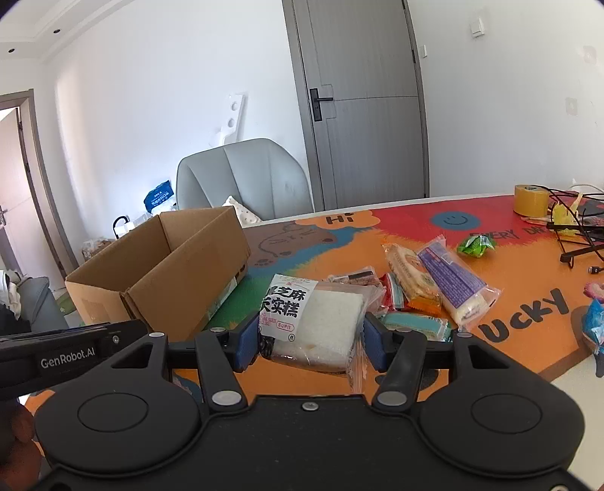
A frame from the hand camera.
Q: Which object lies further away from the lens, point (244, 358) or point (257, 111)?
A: Point (257, 111) lies farther out.
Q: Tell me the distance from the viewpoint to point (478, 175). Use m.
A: Close to 1.19 m.
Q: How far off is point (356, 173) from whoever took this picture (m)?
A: Approximately 1.89 m.
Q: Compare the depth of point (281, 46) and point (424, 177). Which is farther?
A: Point (424, 177) is the more distant one.
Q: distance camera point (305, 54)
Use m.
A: 1.53 m or so.
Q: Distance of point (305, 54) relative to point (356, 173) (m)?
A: Estimated: 0.90 m.
